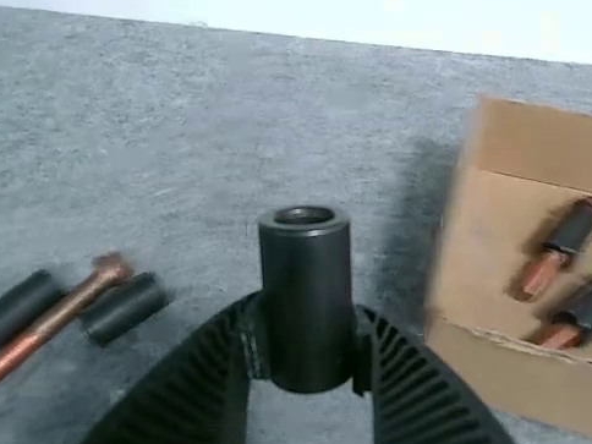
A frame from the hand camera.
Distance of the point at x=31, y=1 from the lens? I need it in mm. 481
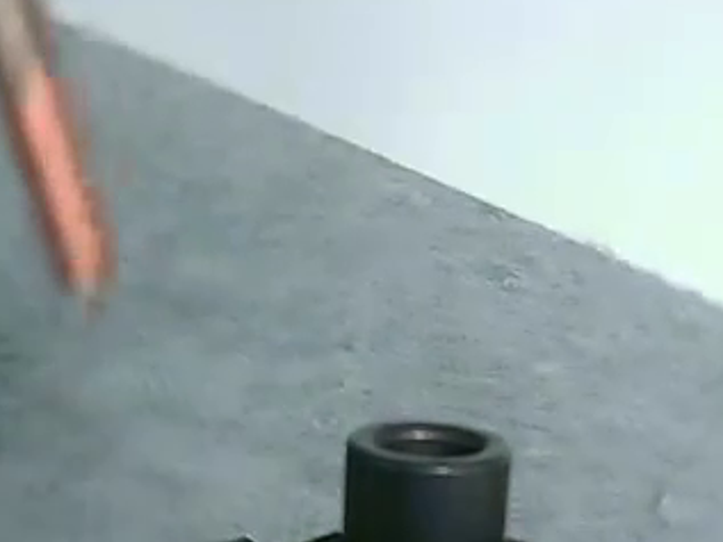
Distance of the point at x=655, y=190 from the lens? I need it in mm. 468
